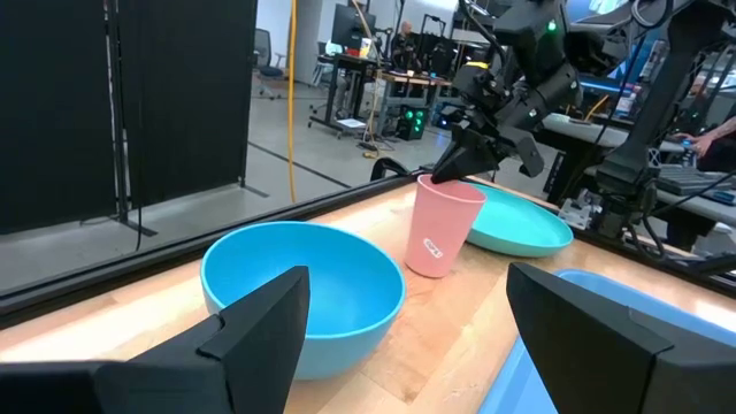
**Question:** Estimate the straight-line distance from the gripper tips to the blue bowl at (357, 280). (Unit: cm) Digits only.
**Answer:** 23.4

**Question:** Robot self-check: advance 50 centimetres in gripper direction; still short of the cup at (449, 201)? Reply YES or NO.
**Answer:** NO

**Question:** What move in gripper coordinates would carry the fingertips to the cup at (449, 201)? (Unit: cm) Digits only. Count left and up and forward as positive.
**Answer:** -7.2, -7.2, 28.3

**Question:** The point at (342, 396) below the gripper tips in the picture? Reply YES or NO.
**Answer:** YES

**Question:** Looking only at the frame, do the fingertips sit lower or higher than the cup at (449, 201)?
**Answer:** lower

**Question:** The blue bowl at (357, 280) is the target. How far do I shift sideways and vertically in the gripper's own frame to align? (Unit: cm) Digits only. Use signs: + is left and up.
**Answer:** 2.4, -11.9

